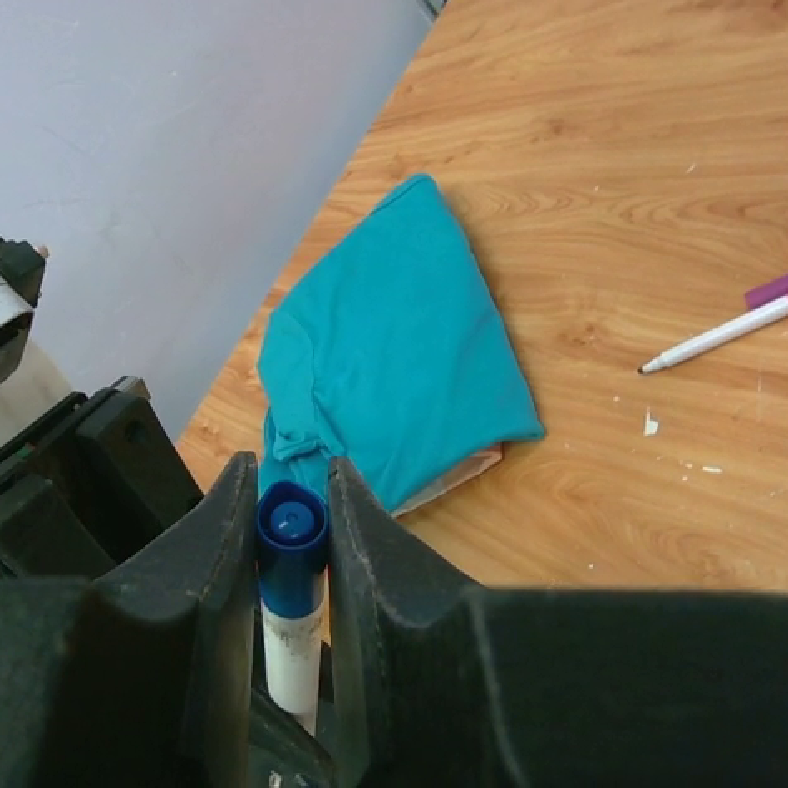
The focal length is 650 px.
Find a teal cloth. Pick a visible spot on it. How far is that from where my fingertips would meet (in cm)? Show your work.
Where the fingertips would meet: pixel (271, 470), depth ≈ 14.9 cm
Teal cloth: pixel (391, 371), depth ≈ 50.2 cm
Ahead = object depth − fingertip depth = 50.2 − 14.9 = 35.3 cm
Right of the fingertips ≈ 7.7 cm
Down from the fingertips ≈ -3.0 cm
Distance = √(ahead² + right² + down²) = √(35.3² + 7.7² + (-3.0)²) = 36.3 cm
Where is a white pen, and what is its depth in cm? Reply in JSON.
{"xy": [787, 305], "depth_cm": 33.5}
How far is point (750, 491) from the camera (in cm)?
31.3
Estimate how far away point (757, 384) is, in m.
0.335
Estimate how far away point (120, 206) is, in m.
0.708
